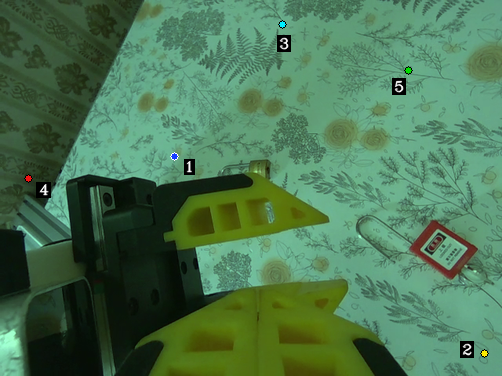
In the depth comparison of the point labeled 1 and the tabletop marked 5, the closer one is the tabletop marked 5.
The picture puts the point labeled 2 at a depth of 27.8 cm.
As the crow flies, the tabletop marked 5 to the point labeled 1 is 35.3 cm.
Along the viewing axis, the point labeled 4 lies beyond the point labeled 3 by 18.1 cm.
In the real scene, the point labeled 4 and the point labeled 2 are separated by 80.2 cm, point to point.
